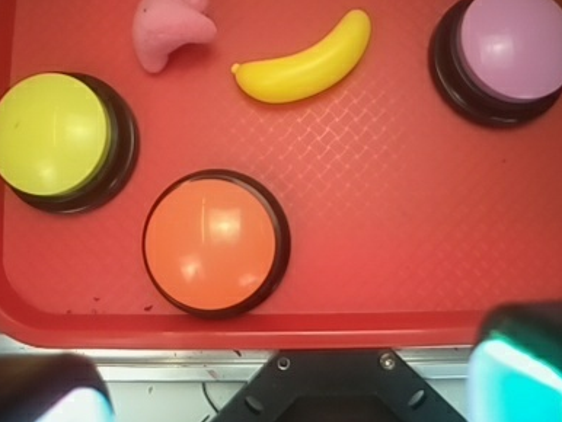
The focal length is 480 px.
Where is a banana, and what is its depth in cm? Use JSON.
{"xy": [306, 63], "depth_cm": 27.7}
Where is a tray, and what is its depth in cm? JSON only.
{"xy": [436, 248], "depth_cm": 29.2}
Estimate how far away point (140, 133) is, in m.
0.296
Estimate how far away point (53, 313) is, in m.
0.286
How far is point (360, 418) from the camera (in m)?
0.236
